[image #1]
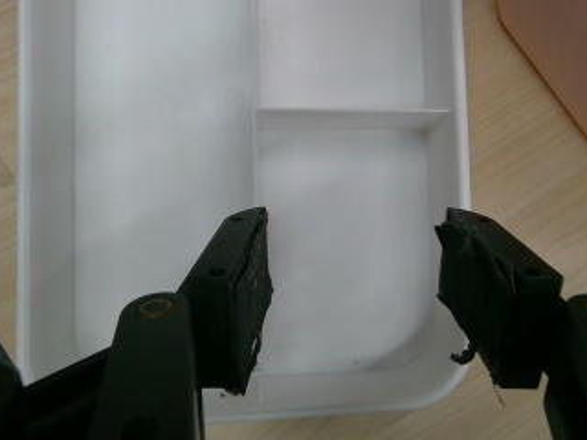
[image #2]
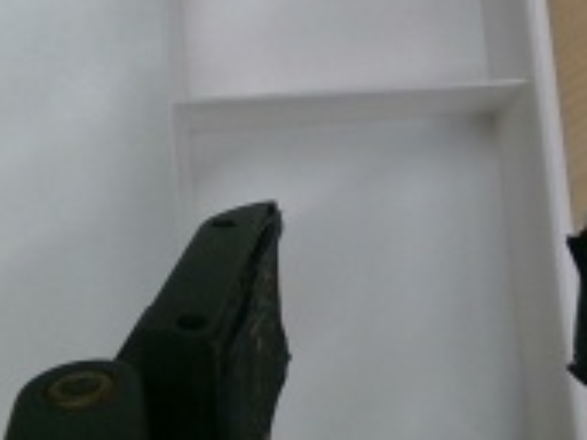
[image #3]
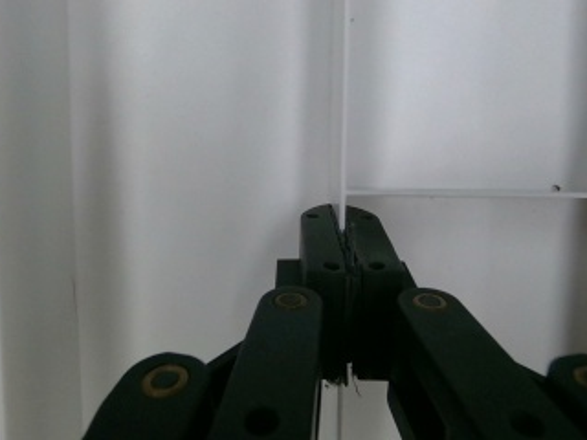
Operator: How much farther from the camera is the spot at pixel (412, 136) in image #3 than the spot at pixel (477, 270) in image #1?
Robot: 0.09 m.
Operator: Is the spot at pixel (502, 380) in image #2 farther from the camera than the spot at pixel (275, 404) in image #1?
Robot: Yes.
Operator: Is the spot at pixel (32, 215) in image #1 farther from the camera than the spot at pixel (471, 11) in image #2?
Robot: No.
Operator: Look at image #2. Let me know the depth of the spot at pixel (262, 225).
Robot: 0.10 m.
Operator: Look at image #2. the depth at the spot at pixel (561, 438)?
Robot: 0.16 m.
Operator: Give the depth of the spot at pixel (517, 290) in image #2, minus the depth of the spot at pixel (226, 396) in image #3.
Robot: 0.12 m.
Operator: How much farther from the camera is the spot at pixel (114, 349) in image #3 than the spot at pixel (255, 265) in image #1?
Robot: 0.09 m.
